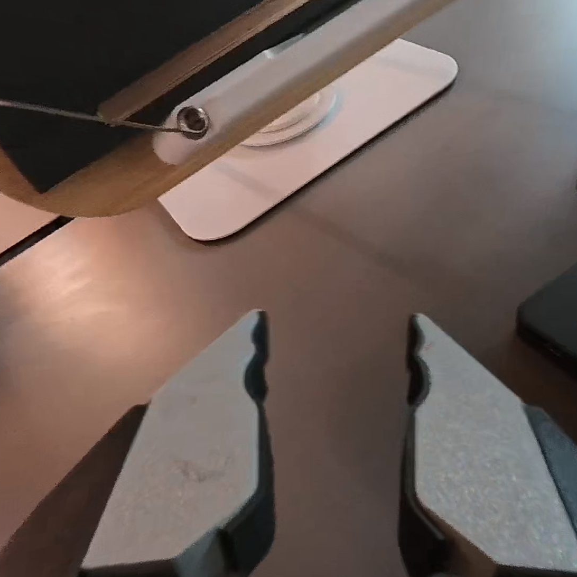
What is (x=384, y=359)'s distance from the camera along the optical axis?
0.191 meters

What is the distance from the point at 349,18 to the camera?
19.4cm

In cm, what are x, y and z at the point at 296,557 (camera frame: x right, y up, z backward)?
(0.4, -10.4, -14.9)

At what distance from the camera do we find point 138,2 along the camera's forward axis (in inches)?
7.14

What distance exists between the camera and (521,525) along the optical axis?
58 millimetres

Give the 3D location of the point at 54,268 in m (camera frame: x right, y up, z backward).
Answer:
(-0.160, 0.008, -0.330)

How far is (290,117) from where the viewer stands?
1.083 ft

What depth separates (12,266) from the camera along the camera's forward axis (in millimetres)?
350

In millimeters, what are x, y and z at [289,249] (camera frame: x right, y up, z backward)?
(4, 19, -261)

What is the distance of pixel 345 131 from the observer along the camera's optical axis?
311mm

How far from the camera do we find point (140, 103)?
183 mm

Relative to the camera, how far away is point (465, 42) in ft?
1.109

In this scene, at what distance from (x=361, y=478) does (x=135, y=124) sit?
0.161 metres
